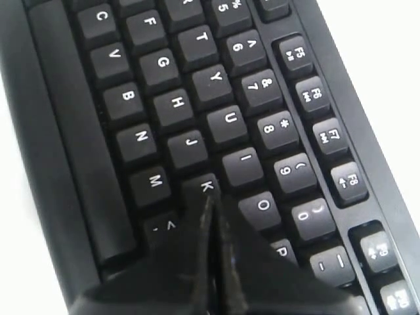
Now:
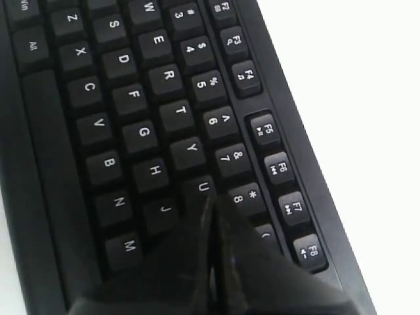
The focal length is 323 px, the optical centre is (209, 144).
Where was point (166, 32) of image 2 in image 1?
out of view
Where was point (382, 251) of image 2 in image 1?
out of view
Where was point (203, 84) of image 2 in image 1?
[225, 7]
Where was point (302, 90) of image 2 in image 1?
[332, 16]
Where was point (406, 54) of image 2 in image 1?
out of view
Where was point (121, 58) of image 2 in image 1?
out of view
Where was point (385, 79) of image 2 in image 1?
out of view
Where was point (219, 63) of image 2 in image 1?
out of view
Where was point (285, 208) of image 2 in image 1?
[320, 136]
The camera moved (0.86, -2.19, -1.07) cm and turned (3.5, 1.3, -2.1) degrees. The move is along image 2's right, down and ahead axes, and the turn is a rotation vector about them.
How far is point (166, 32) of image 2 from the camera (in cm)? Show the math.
In image 1: out of view, so can't triangulate
Depth ≈ 16.4 cm
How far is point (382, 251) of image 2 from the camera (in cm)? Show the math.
In image 1: out of view, so can't triangulate
Depth ≈ 16.3 cm
